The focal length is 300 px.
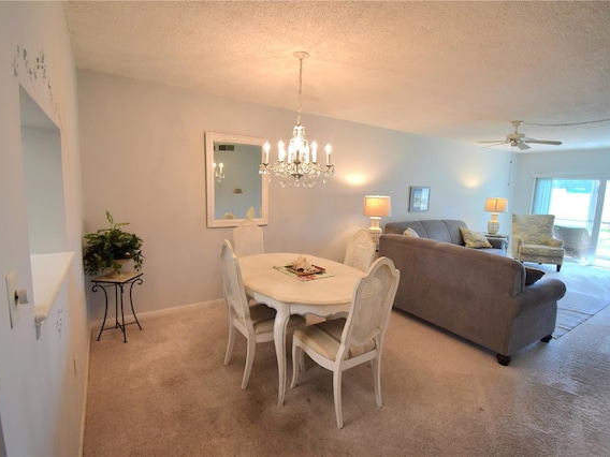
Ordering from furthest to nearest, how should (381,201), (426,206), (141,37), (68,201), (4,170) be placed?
(426,206) > (381,201) > (141,37) > (68,201) > (4,170)

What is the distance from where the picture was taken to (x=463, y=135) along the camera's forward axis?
522 centimetres

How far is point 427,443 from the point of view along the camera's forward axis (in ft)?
5.57

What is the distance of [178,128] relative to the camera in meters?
3.06

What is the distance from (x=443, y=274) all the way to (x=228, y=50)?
265cm

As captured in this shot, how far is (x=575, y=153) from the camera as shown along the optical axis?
20.6 ft

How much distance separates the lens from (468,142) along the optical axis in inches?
231

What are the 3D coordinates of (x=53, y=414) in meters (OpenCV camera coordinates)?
(-0.86, 0.64, 1.02)

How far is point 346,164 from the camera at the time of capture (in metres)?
4.41

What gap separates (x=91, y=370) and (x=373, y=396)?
6.76 feet

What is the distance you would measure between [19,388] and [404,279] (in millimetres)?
3137

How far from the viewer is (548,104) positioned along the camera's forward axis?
3.24m

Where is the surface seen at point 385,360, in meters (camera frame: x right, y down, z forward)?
(0.66, 1.10, 2.50)

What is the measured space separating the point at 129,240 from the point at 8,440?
7.36 ft

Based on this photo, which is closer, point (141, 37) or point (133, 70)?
point (141, 37)

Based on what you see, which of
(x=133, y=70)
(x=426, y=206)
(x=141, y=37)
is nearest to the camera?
(x=141, y=37)

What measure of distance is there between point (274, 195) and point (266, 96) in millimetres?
1149

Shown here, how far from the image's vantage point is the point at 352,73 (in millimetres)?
2571

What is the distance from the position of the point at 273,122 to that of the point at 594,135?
503 centimetres

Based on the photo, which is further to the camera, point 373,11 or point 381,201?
point 381,201

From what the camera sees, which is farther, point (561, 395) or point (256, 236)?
point (256, 236)

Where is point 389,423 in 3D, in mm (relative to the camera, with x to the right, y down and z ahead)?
(510, 1182, 1832)

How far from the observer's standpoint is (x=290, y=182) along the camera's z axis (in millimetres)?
3852
